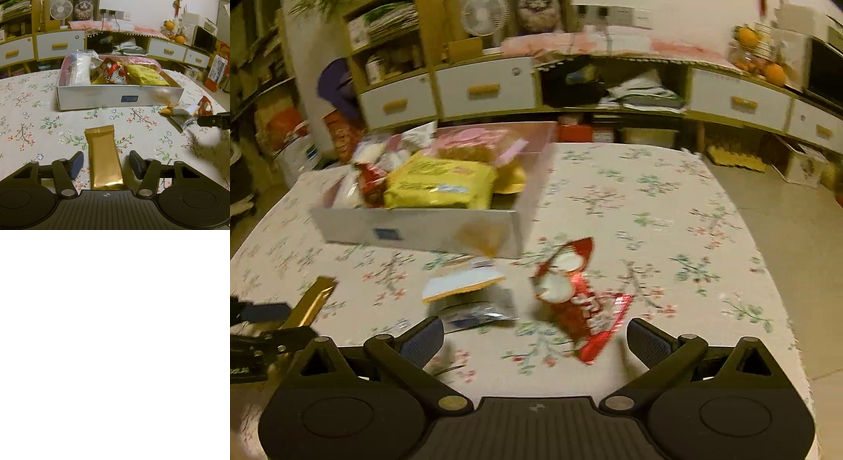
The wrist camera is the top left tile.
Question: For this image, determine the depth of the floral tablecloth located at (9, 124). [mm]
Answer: 180 millimeters.

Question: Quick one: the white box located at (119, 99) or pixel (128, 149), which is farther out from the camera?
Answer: The white box located at (119, 99).

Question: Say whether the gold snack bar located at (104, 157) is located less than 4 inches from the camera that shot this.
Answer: No.

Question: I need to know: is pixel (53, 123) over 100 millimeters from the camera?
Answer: Yes.

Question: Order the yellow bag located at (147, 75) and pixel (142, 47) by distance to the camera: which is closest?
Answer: The yellow bag located at (147, 75).

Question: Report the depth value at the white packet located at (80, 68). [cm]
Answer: 23.2 centimeters.

